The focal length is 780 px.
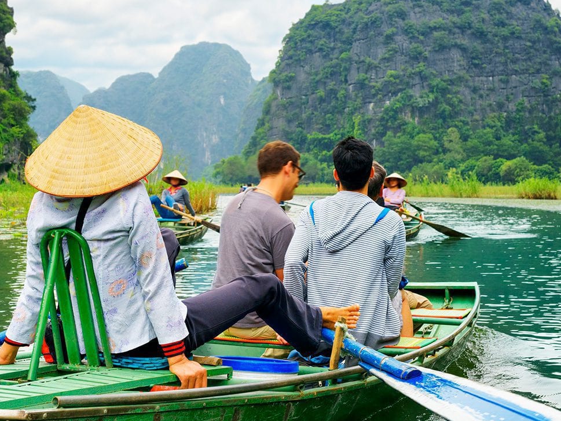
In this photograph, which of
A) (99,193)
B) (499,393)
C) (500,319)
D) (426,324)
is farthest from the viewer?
(500,319)

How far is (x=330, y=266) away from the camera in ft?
12.9

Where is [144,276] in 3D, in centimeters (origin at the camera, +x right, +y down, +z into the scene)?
(-50, 24, 289)

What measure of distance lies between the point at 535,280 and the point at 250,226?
23.7 ft

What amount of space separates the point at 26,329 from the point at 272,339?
1611mm

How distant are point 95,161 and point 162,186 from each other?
44.4ft

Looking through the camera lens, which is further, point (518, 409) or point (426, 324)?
point (426, 324)

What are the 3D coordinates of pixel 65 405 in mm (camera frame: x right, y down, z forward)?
(-692, 628, 2520)

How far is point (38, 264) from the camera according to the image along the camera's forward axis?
2.97 meters

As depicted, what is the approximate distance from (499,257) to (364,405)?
9.52 meters

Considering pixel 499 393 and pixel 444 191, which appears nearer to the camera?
pixel 499 393

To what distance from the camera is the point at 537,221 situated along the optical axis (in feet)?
70.4

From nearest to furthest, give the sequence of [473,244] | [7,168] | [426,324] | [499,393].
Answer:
[499,393], [426,324], [473,244], [7,168]

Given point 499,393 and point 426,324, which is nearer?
point 499,393

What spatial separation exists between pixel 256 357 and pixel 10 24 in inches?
1738

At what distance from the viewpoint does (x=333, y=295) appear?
393cm

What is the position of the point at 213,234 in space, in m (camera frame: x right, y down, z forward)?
(-1.57, 0.57, 18.42)

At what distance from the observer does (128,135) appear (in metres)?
3.02

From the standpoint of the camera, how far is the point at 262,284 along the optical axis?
3.44 m

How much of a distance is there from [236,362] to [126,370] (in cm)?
86

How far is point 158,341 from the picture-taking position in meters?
3.03

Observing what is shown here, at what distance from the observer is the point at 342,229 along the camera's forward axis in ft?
12.6

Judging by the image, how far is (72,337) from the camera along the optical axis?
10.1 feet
